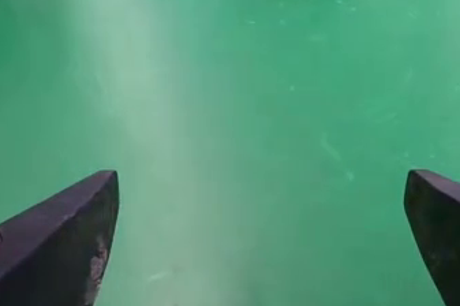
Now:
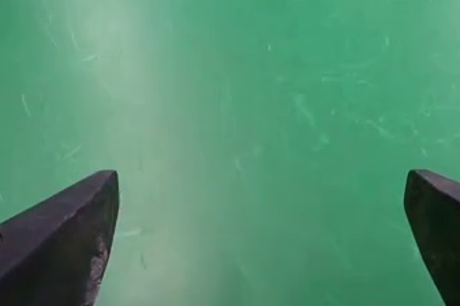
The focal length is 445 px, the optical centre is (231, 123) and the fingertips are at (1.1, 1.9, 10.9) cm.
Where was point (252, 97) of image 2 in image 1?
[276, 136]
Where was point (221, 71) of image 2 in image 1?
[245, 112]
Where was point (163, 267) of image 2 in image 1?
out of view
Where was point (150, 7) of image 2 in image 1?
[174, 52]
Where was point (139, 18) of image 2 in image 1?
[164, 63]
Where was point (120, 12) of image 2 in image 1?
[146, 58]
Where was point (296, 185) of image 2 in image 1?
[323, 223]
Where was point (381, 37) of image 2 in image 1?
[403, 72]
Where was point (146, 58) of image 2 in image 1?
[172, 101]
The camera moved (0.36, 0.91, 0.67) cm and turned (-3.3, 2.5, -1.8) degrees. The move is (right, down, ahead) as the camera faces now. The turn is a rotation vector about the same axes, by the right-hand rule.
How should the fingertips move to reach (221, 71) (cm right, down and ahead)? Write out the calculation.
In image 1: (245, 112)
Lens distortion: small
Corrected for the turn = (245, 112) rotated by (3.3, -2.5, 1.8) degrees = (226, 86)
Shift in y = 86 − 71 = 15 px
Pixels from centre = 86 − 123 = -37 px
Depth = (focal length × move down − pixels from centre × move ahead) / shift = (445 × 0.91 − (-37) × 0.67) / 15 = (404.95 − (-24.79)) / 15 = 429.74 / 15 = 28.6 cm
Right of the camera = (x − centre x) × depth / focal length = (221 − 231) × 28.6 / 445 = -0.6 cm
Down from the camera = (y − centre y) × depth / focal length = (71 − 123) × 28.6 / 445 = -3.3 cm
From the fingertips = (right, down, depth) − fingertips = (-0.6, -3.3, 28.6) − (1.1, 1.9, 10.9) = (-1.7, -5.2, 17.7) cm
Between the fingers? no
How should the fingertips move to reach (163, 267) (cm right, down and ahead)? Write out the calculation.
In image 1: out of view, so can't triangulate
Depth ≈ 23.5 cm
Right of the camera = (x − centre x) × depth / focal length = (163 − 231) × 23.5 / 445 = -3.6 cm
Down from the camera = (y − centre y) × depth / focal length = (267 − 123) × 23.5 / 445 = 7.6 cm
From the fingertips = (right, down, depth) − fingertips = (-3.6, 7.6, 23.5) − (1.1, 1.9, 10.9) = (-4.7, 5.7, 12.6) cm
Between the fingers? no
